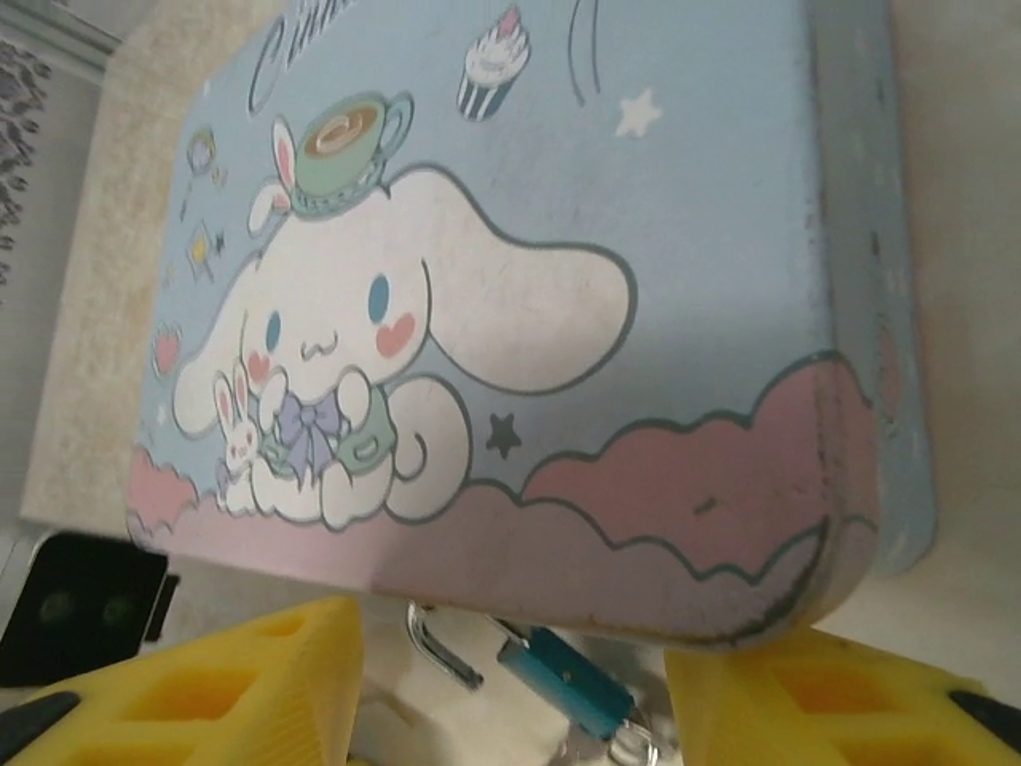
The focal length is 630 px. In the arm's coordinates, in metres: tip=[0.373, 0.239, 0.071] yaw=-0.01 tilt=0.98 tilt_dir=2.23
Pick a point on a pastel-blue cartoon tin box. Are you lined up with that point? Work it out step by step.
Pastel-blue cartoon tin box: at (533, 334)
Where the gripper would land if lowered straight down: (515, 626)
Gap right in the picture ≈ 0.019 m
Gap up in the picture ≈ 0.037 m
Picture right, in the arm's axes = (cos(yaw), sin(yaw)) = (cos(-0.01), sin(-0.01)) = (1.000, -0.010)
Picture up, in the arm's axes = (-sin(yaw), cos(yaw)) = (0.010, 1.000)
Move = gap right × picture right + gap up × picture up = 0.019 × (1.000, -0.010) + 0.037 × (0.010, 1.000) = (0.019, 0.037) m
New position = tip + move = (0.373, 0.239) + (0.019, 0.037) = (0.392, 0.276) m
Length of the move = √(0.019² + 0.037²) = 0.042 m
Lined up (within 0.02 m)? 0.042 ≥ 0.02, so no
